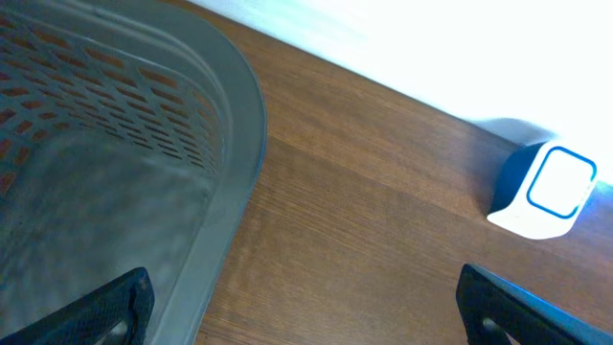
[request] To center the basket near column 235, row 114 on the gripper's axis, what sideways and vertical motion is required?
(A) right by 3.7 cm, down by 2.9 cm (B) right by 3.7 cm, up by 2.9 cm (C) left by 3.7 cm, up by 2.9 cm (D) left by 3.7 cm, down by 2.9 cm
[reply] C
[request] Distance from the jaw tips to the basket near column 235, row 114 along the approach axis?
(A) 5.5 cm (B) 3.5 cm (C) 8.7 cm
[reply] C
